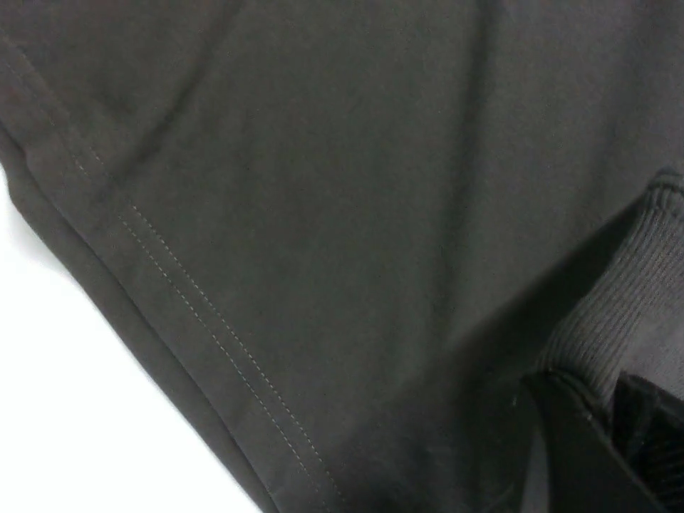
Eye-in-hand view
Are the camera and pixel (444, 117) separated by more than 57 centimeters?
No.

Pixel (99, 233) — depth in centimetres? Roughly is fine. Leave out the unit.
23

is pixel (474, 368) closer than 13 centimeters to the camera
No.

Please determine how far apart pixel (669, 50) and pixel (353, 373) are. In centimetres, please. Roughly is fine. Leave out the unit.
16

